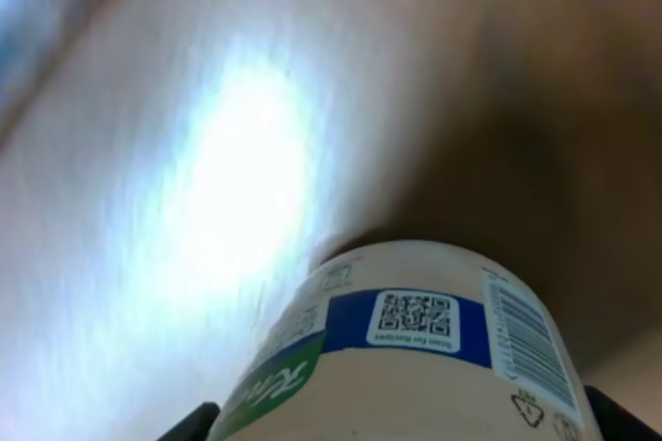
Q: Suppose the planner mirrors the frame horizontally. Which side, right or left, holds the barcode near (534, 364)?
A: Left.
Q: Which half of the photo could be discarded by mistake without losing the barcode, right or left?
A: Left.
